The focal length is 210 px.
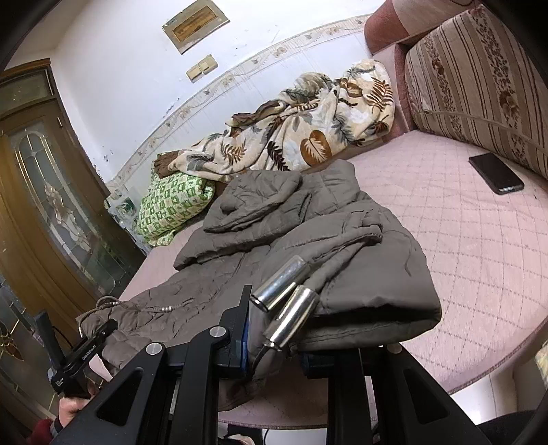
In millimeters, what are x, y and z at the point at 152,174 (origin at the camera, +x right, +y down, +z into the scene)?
(-700, -364, 1071)

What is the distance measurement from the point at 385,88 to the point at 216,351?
847 mm

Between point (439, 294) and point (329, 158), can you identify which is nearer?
point (439, 294)

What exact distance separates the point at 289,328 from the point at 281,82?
1083 mm

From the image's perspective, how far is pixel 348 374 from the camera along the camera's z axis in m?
0.055

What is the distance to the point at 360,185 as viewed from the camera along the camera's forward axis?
461 millimetres

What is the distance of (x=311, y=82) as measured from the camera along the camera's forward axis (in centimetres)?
69.9

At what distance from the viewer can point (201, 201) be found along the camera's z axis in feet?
2.635

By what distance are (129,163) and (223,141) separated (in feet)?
2.667

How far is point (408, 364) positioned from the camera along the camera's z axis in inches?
2.07

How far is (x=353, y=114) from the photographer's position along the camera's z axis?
24.07 inches

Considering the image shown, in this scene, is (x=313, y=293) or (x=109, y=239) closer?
(x=313, y=293)

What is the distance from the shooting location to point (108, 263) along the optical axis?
1064 mm

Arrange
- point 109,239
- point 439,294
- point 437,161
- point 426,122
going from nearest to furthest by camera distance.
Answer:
point 439,294 → point 437,161 → point 426,122 → point 109,239

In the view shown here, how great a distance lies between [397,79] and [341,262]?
33.38 inches

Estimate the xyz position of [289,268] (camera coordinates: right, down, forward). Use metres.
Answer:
(0.007, 0.012, 0.075)

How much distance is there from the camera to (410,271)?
2.54 inches
